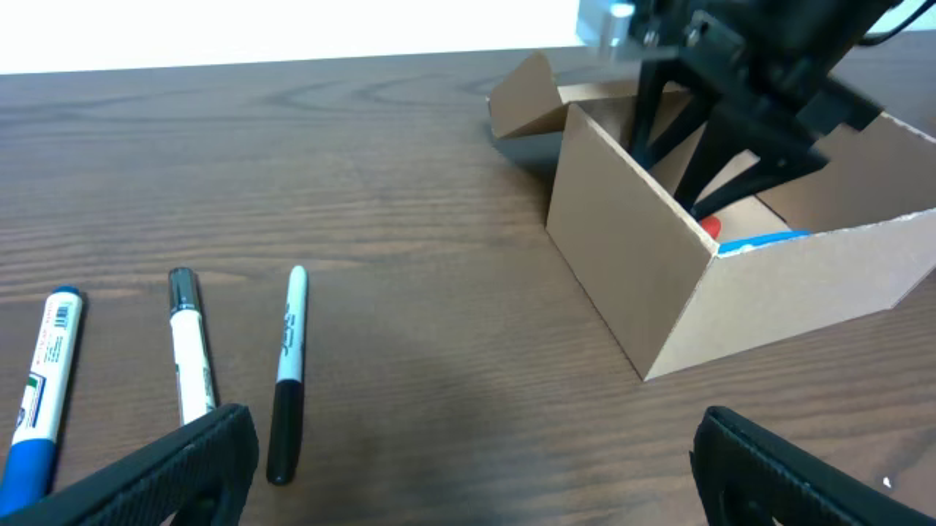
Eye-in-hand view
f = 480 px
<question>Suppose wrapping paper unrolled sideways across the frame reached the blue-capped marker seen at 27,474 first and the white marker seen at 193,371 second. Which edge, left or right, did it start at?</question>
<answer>Left</answer>
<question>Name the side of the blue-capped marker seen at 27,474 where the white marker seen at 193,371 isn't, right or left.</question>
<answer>Left</answer>
